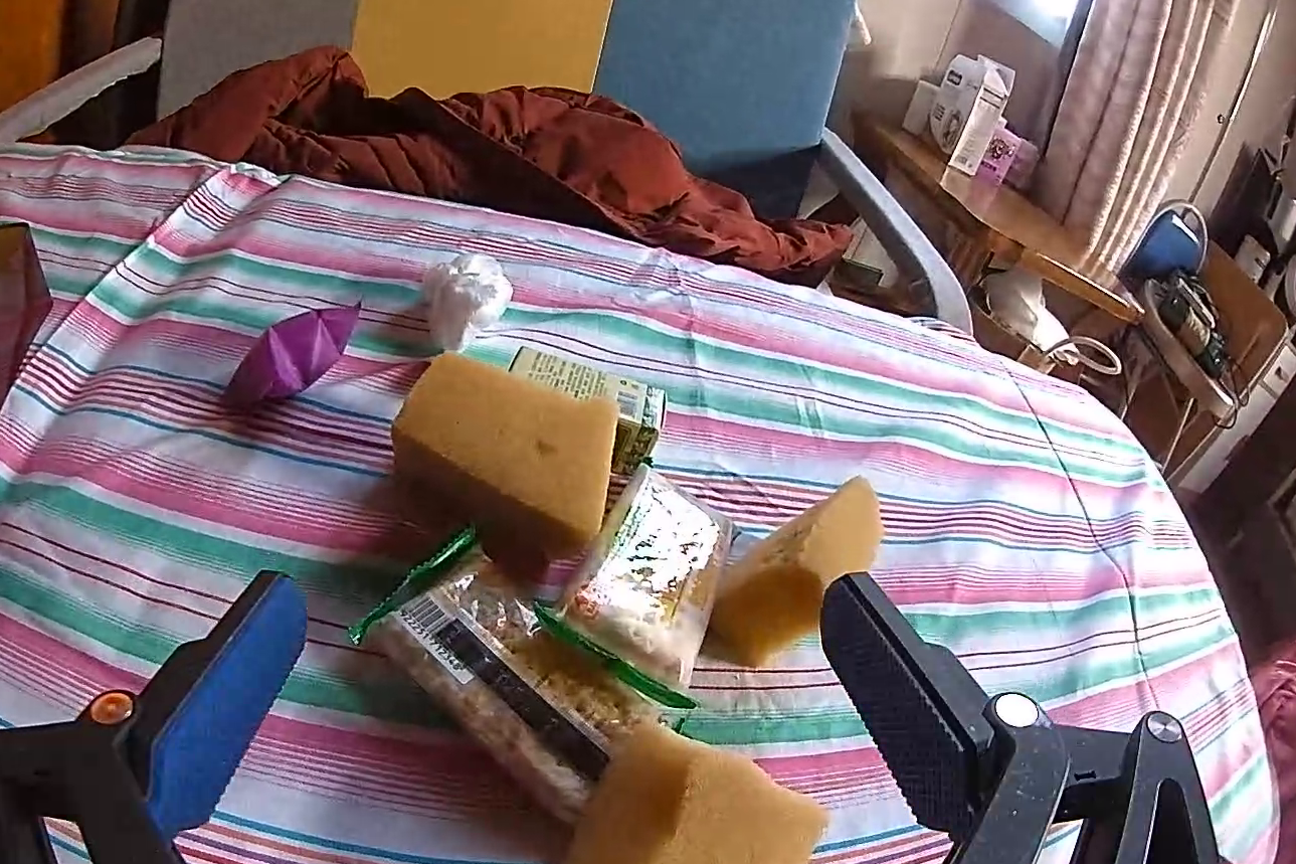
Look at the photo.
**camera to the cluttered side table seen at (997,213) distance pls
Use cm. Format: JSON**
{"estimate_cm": 82}

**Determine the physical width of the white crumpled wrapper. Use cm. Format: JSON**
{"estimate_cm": 4}

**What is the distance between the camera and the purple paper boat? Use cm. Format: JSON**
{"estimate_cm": 24}

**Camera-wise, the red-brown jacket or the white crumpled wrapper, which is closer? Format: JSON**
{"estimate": "white crumpled wrapper"}

